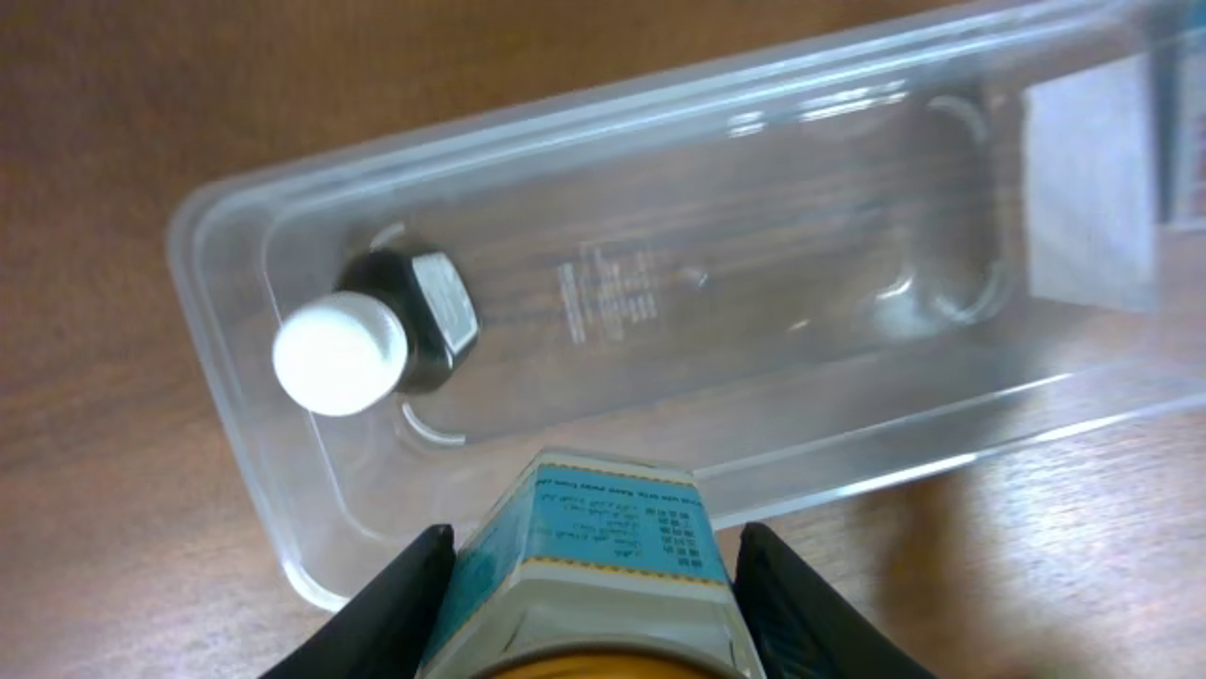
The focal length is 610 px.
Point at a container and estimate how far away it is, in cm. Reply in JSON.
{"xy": [831, 280], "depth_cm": 28.0}
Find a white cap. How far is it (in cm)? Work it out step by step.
Pixel: (342, 349)
Edge pixels: (281, 384), (400, 324)
Size in pixels = √((400 - 281)² + (384 - 324)²) = 133 px
Actual size ≈ 3.3 cm
Distance from the camera = focal length × actual size / size in pixels = 610 × 3.3 / 133 = 15.1 cm
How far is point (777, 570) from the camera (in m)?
0.076
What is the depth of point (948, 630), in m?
0.321
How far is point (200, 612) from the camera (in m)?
0.290
